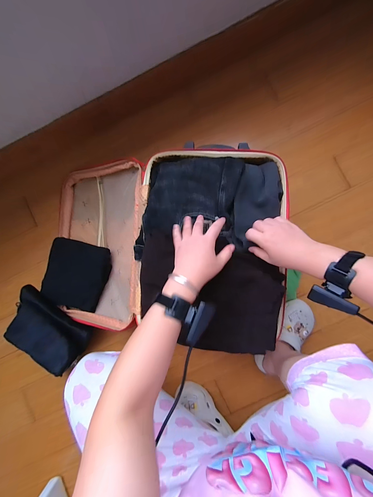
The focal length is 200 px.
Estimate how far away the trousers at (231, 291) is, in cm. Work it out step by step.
Edges: (140, 281), (279, 313)
Real span ≈ 32.0 cm
Span in the image = √((279 - 140)² + (313 - 281)²) = 143 px
Depth = focal length × real span / span in the image = 200 × 32.0 / 143 = 44.8 cm
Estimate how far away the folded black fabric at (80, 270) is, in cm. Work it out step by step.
Edges: (85, 242), (67, 309)
Real span ≈ 22.7 cm
Span in the image = √((85 - 67)² + (309 - 242)²) = 69 px
Depth = focal length × real span / span in the image = 200 × 22.7 / 69 = 65.8 cm
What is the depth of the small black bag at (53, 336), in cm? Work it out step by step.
Edges: (20, 291), (90, 341)
Real span ≈ 27.5 cm
Span in the image = √((90 - 20)² + (341 - 291)²) = 86 px
Depth = focal length × real span / span in the image = 200 × 27.5 / 86 = 64.0 cm
